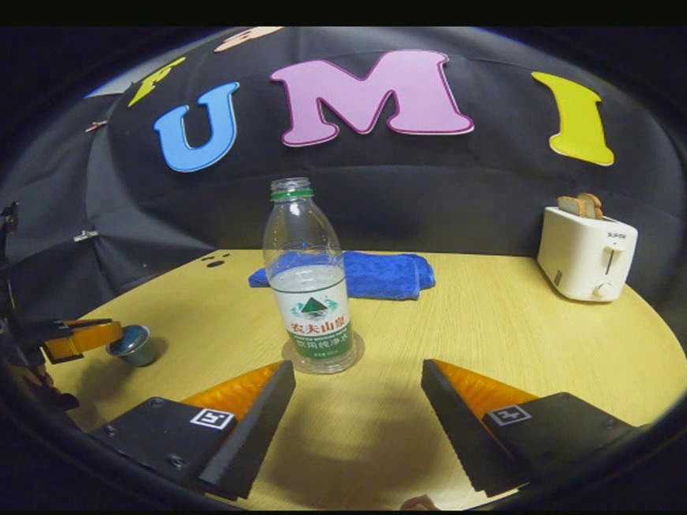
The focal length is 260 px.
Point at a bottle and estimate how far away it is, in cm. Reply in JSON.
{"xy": [302, 254], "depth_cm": 19.1}
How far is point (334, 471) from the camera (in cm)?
15.2
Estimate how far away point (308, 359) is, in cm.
24.8
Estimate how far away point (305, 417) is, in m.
0.21
